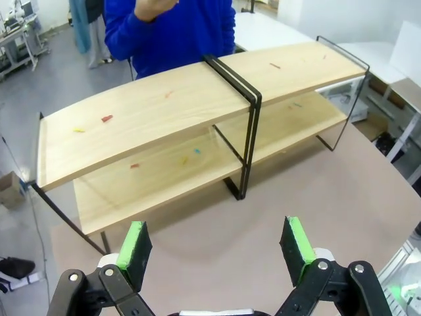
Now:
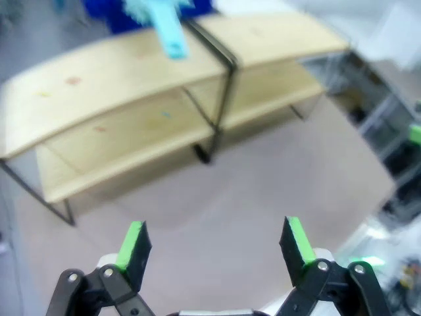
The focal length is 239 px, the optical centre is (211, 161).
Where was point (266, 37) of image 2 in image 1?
[286, 70]
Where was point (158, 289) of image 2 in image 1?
out of view
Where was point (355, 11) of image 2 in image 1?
[371, 35]
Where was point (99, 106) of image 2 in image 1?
[132, 142]
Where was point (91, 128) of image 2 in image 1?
[125, 164]
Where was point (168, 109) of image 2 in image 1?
[198, 146]
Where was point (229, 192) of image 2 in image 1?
[261, 225]
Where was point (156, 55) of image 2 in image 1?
[184, 94]
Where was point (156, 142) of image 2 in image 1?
[188, 178]
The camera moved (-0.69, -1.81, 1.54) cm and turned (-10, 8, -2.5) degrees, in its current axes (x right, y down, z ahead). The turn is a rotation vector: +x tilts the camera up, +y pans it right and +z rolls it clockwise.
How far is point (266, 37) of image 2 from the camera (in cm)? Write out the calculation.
Same point in image 1: (286, 70)
Lens distortion: too large to triangulate
Estimated depth ~ 46.4 cm
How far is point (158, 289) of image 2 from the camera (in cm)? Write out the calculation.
Same point in image 1: out of view, so can't triangulate
Estimated depth ~ 50.3 cm
